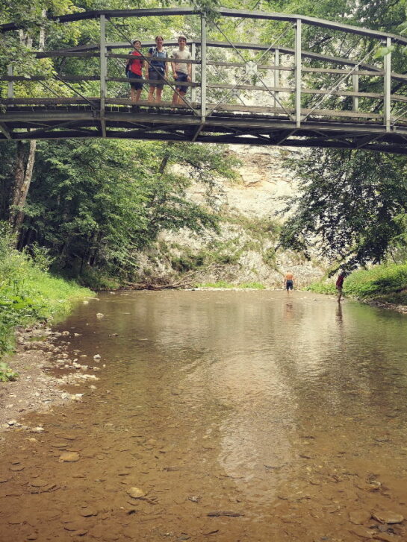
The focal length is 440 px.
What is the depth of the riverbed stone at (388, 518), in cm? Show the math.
Edges: (371, 516), (404, 520)
Actual span ≈ 25.0 cm
Apparent span = √((404 - 371)² + (520 - 516)²) = 33 px
Depth = focal length · actual span / apparent span = 440 · 25.0 / 33 = 333.3 cm
